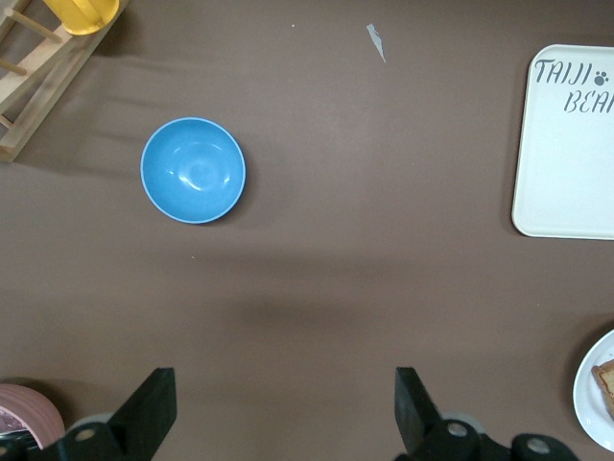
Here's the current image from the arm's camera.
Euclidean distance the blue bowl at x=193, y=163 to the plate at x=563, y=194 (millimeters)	531
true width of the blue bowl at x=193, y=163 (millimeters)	133
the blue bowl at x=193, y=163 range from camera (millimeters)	511
